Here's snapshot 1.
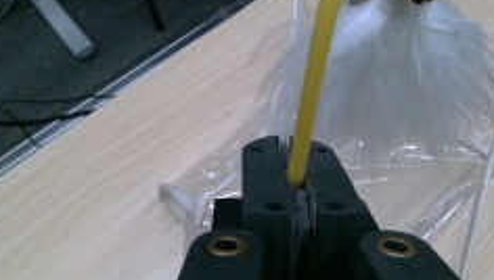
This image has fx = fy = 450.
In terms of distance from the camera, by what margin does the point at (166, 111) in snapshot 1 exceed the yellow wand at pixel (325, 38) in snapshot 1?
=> By about 411 millimeters.
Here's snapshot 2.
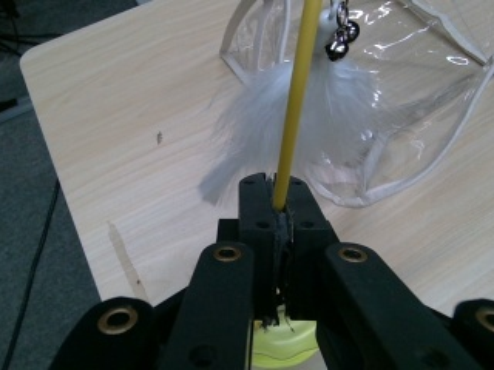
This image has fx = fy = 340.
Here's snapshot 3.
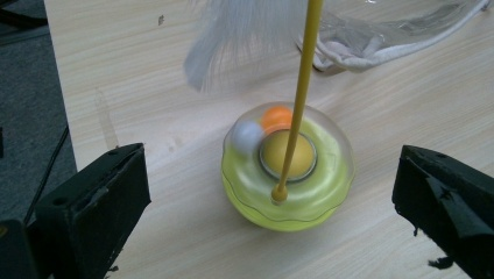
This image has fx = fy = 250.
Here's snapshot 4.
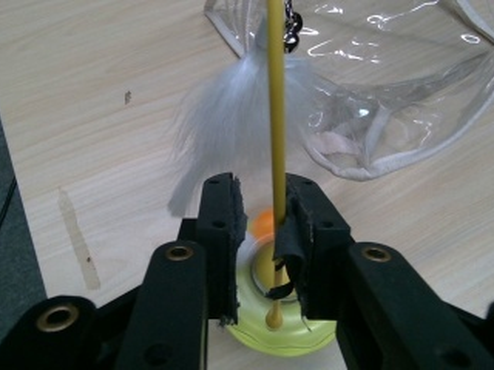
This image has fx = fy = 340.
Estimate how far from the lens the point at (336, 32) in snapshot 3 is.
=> Roughly 271 millimeters from the viewpoint.
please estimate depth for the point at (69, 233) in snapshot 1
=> Roughly 432 millimeters.
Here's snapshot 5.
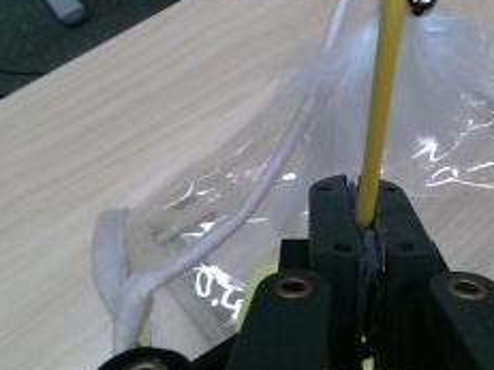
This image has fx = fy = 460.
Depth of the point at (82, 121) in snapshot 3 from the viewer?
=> About 224 millimeters.
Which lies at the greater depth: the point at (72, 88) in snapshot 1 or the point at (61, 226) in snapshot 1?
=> I'd go with the point at (72, 88) in snapshot 1.
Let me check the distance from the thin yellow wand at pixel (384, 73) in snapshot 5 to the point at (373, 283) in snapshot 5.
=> Estimated: 39 millimeters.
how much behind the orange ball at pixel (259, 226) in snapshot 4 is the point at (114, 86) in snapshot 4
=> My estimate is 97 millimeters.
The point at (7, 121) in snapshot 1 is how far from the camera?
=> Estimated at 1361 millimeters.
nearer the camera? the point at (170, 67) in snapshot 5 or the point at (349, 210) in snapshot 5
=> The point at (349, 210) in snapshot 5 is the nearer one.
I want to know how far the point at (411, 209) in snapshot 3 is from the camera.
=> 79 millimeters, roughly.
